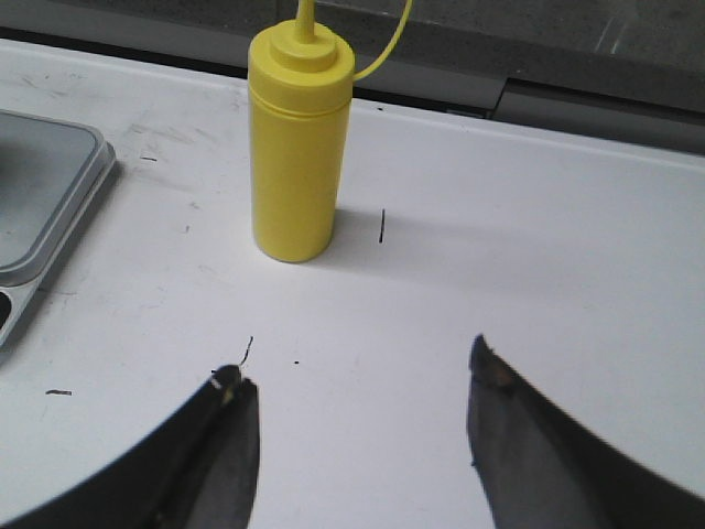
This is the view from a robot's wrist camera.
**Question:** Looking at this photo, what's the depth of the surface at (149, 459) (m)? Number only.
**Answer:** 0.077

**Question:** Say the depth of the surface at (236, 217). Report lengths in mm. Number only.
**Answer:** 442

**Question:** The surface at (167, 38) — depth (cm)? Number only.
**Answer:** 53.3

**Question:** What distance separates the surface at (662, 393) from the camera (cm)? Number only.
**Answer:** 39.1

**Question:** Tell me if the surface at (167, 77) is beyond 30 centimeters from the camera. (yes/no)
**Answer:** Yes.

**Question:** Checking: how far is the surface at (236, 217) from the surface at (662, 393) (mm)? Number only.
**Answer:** 345

